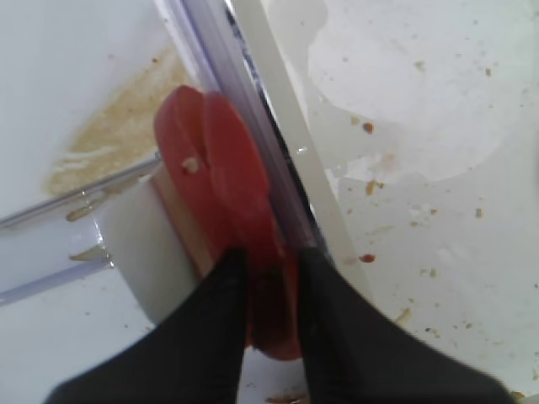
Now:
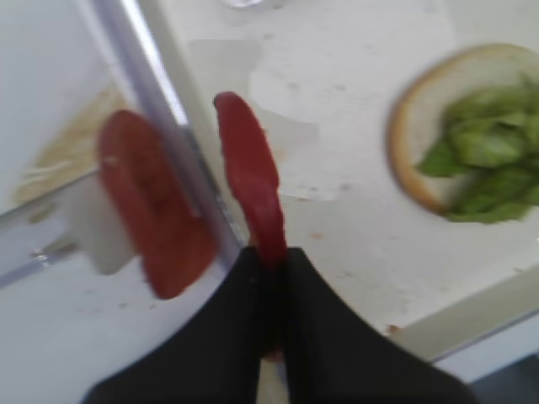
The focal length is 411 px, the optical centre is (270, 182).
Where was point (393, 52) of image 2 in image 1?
out of view
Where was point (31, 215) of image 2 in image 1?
[68, 212]
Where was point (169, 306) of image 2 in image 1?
hidden
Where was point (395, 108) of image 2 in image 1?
out of view
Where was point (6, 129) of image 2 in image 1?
[35, 103]
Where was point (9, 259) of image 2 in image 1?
[42, 261]
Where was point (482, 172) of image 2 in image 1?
out of view
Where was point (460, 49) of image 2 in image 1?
out of view
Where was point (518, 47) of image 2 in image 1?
out of view
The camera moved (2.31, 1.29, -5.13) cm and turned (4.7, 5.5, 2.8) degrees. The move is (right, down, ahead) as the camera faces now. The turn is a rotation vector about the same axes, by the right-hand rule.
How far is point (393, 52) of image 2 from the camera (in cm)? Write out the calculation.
In image 1: out of view, so can't triangulate
Depth ~ 20.4 cm
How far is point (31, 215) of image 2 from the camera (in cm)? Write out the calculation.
In image 1: (68, 212)
Lens distortion: small
With the camera's turn undone = (68, 212) rotated by (-4.7, -5.5, -2.8) degrees = (17, 260)
Disparity in y = 260 - 215 = 45 px
Pixels from centre = 260 - 182 = 78 px
Depth = (focal length * move down - pixels from centre * move ahead) / disparity = (411 * 1.29 - 78 * (-5.13)) / 45 = (530.19 - (-400.14)) / 45 = 930.33 / 45 = 20.7 cm
